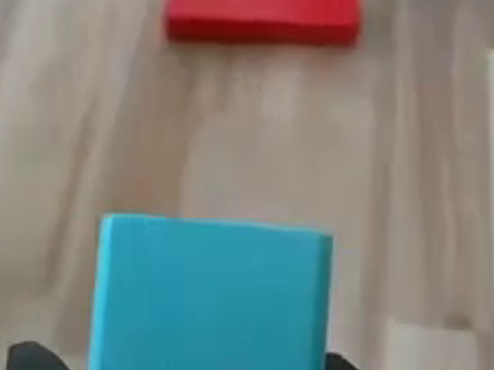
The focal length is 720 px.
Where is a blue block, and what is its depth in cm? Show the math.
Position in the image: (210, 285)
Edges: (91, 332), (322, 353)
Apparent size = √((322 - 91)² + (353 - 332)²) = 232 px
Actual size ≈ 2.9 cm
Depth = focal length · actual size / apparent size = 720 · 2.9 / 232 = 9.0 cm
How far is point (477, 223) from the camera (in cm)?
29.7
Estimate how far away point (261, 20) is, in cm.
32.1
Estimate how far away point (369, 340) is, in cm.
27.6
